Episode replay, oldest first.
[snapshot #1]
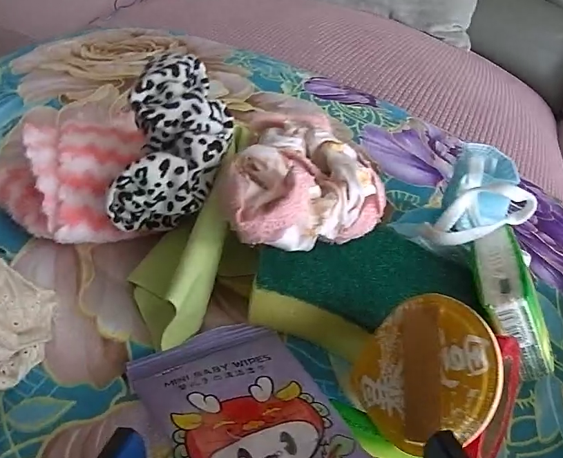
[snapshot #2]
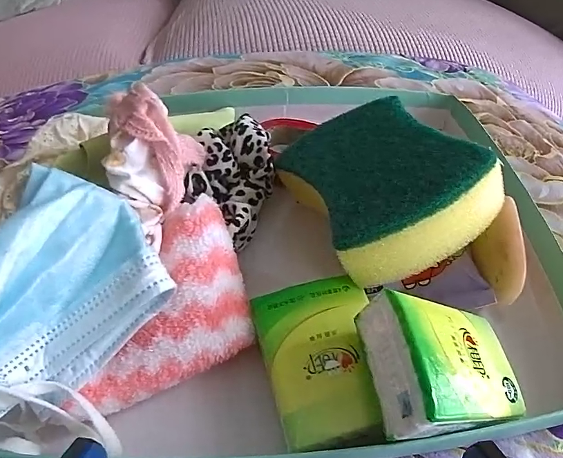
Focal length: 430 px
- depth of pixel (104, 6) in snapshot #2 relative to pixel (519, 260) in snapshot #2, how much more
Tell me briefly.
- Around 0.484 meters, I think.
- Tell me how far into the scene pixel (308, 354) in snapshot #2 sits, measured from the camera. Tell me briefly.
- Roughly 0.147 meters from the viewpoint.
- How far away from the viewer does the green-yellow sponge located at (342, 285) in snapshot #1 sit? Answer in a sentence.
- That's 0.162 meters.
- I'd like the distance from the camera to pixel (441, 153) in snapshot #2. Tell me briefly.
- Looks like 0.161 meters.
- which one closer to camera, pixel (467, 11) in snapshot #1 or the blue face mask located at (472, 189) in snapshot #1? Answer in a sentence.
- The closer one is the blue face mask located at (472, 189) in snapshot #1.
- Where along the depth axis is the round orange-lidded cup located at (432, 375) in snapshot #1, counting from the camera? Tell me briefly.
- 0.119 meters.
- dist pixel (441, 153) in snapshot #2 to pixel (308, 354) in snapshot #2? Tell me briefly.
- Roughly 0.095 meters in a straight line.
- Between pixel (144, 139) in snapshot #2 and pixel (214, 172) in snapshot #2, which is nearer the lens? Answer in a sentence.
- It looks like pixel (144, 139) in snapshot #2 is nearer.
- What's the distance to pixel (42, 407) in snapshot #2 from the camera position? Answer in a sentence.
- The camera is 0.124 meters from pixel (42, 407) in snapshot #2.
